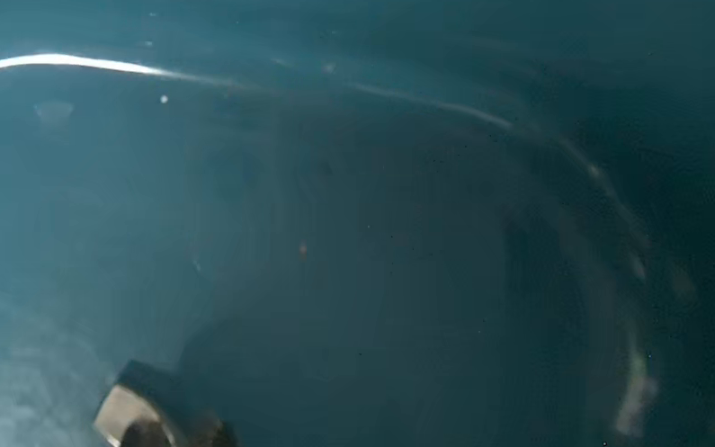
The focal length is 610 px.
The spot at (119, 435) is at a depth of 10.3 centimetres.
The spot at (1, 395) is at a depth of 9.8 centimetres.
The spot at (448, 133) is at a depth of 11.3 centimetres.
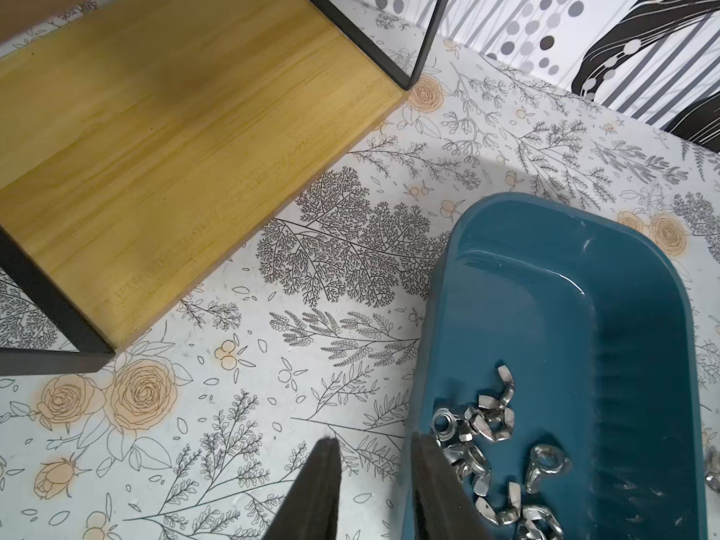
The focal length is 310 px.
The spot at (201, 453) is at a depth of 19.3 centimetres.
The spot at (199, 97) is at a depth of 23.3 centimetres.
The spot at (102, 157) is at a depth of 21.4 centimetres.
